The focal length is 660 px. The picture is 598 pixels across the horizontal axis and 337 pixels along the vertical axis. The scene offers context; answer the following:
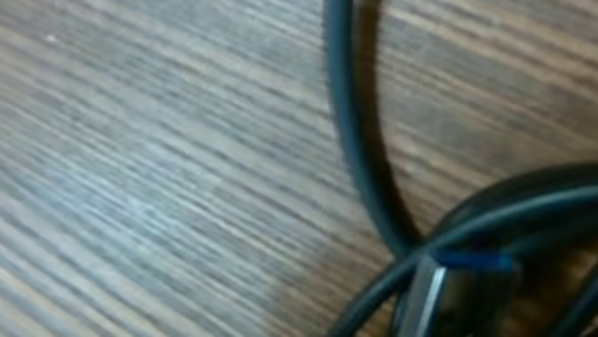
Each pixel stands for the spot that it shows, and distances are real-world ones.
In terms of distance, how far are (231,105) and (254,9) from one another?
15 mm

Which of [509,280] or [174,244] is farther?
[174,244]

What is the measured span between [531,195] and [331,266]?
3.3cm

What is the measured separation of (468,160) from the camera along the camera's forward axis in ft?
0.293

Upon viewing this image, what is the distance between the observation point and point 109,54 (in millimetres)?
113

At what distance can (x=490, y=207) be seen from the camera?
0.274ft

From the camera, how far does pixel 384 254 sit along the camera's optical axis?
9.7 centimetres

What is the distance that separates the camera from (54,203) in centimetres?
12.6

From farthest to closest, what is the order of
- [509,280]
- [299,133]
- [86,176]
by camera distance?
[86,176], [299,133], [509,280]

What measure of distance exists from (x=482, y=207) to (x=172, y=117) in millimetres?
52

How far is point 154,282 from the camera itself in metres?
0.118

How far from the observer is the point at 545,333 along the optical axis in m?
0.082

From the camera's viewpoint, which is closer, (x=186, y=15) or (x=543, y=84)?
(x=543, y=84)

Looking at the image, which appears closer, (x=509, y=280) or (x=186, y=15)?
(x=509, y=280)

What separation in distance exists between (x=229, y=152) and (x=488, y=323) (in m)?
0.048

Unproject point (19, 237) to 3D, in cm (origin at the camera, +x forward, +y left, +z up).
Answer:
(13.2, 5.6, -1.4)

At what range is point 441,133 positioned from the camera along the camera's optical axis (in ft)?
0.296

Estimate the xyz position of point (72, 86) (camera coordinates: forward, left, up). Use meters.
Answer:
(0.118, 0.040, 0.014)

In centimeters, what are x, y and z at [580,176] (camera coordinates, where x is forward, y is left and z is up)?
(8.1, -3.5, -0.1)

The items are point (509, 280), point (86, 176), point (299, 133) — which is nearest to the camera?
point (509, 280)

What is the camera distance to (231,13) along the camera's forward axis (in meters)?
0.101

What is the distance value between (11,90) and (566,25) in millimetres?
97
